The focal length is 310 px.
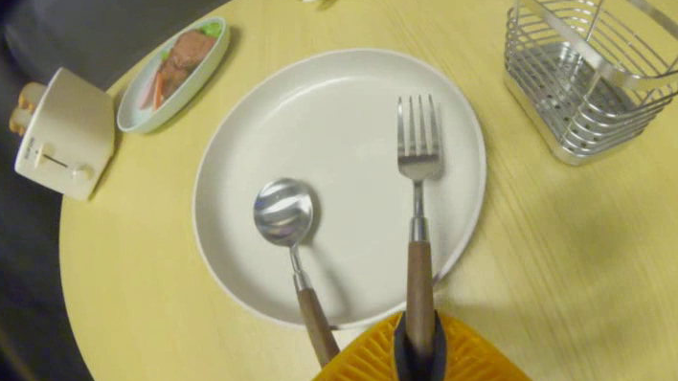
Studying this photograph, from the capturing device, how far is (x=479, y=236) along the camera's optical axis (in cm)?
16.0

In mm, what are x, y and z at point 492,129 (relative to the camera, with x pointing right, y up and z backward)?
(97, 47, -182)

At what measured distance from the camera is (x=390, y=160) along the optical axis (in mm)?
191

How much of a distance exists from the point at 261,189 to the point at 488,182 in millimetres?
145

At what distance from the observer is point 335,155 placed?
20.8 centimetres

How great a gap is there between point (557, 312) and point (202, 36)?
0.473 metres

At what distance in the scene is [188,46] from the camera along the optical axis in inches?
12.80

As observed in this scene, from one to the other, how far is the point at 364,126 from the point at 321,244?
0.092 m

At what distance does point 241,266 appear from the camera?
0.194 m

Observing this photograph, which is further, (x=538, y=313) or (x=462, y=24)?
(x=462, y=24)

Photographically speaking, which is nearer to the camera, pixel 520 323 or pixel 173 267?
pixel 520 323

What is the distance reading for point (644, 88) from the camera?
7.5 centimetres

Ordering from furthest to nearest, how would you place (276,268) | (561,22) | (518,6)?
(276,268), (518,6), (561,22)

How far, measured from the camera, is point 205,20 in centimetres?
35.4

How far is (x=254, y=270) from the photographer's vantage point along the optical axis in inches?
7.58

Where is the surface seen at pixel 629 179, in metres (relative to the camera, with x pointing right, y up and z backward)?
(0.179, 0.010, -0.134)

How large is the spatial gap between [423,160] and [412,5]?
230mm

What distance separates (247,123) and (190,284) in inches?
6.01

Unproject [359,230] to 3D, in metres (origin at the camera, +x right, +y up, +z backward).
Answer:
(0.012, -0.027, -0.183)

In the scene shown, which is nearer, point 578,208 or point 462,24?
point 578,208

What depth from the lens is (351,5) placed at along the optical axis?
0.983 feet

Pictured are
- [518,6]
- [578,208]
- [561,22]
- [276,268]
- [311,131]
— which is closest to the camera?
[561,22]

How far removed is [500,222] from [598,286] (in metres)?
0.075
